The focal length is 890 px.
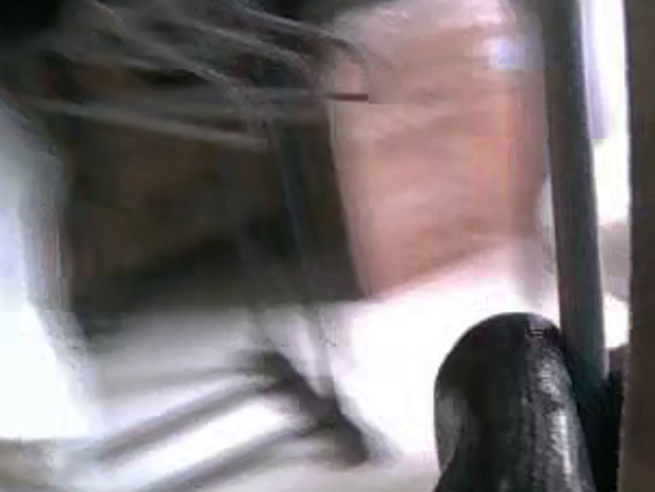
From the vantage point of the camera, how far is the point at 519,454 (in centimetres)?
6.9

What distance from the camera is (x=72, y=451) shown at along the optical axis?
94.2 centimetres

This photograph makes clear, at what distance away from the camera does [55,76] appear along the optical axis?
3.315 ft

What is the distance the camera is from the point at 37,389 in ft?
3.108

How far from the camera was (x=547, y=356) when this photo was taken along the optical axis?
0.080 meters

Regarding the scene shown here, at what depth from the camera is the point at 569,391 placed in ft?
0.252

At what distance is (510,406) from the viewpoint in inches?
2.93

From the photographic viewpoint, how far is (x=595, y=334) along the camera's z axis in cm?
8.2

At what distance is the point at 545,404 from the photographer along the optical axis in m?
0.074
